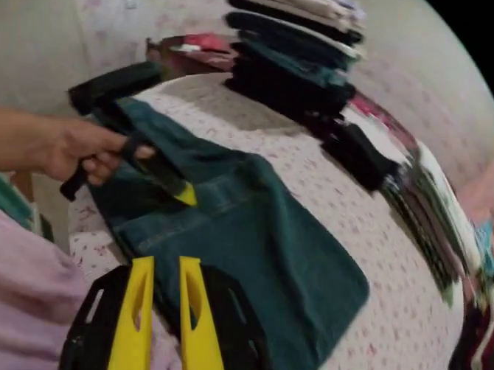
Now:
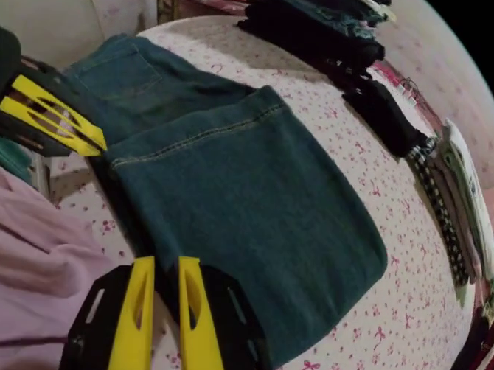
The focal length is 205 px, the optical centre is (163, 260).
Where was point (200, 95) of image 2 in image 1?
[200, 163]
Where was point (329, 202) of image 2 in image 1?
[314, 250]
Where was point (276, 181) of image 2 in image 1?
[270, 239]
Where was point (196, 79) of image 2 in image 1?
[195, 148]
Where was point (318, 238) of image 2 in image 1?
[308, 282]
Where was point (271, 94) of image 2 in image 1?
[261, 161]
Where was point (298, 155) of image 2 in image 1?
[286, 213]
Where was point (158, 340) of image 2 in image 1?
out of view
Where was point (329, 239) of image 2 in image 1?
[317, 281]
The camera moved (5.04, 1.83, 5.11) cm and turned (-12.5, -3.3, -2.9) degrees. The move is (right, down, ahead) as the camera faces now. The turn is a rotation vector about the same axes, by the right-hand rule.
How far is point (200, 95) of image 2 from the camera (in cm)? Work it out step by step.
Same point in image 1: (200, 163)
Lens distortion: too large to triangulate
Depth ~ 33.3 cm
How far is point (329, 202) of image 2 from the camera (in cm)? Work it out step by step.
Same point in image 1: (314, 250)
Lens distortion: too large to triangulate
Depth ~ 26.2 cm
